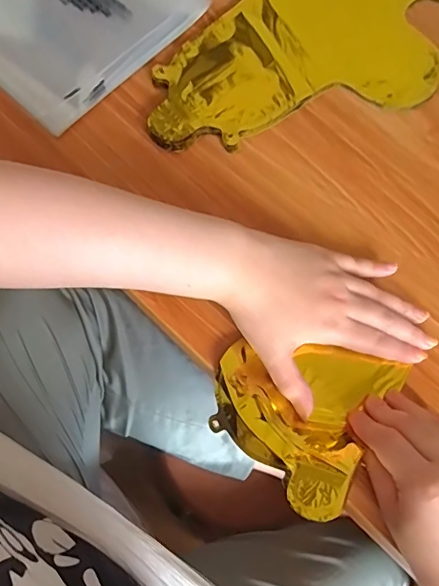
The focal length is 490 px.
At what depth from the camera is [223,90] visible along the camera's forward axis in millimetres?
474

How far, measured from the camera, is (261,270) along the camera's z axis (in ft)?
1.15

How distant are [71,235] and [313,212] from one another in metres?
0.23

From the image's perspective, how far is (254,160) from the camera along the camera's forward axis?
458 mm

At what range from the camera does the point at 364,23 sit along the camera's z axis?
1.682 feet

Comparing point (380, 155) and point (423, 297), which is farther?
point (380, 155)

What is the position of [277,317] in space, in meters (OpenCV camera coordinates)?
(0.042, 0.020, 0.361)

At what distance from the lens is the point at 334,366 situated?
1.293 feet

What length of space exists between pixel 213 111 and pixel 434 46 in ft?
0.71

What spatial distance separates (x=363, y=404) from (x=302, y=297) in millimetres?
98

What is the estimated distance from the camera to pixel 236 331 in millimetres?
390

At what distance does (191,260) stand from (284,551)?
401mm

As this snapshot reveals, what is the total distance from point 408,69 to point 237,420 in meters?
0.36

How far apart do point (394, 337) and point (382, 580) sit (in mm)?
335

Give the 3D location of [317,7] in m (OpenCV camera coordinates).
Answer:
(0.092, -0.268, 0.517)

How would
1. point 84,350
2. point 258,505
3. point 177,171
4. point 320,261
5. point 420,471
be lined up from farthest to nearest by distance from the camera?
point 258,505 > point 84,350 > point 177,171 > point 320,261 > point 420,471

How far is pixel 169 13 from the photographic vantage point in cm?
49.4

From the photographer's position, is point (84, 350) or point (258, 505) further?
point (258, 505)

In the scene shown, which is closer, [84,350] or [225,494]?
[84,350]

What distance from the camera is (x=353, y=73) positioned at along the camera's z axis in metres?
0.49

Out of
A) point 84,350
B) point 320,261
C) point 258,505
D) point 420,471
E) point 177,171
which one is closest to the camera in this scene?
point 420,471

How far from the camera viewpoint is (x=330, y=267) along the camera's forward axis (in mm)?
390

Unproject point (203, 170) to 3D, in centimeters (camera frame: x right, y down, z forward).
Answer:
(-1.5, -10.5, 45.4)
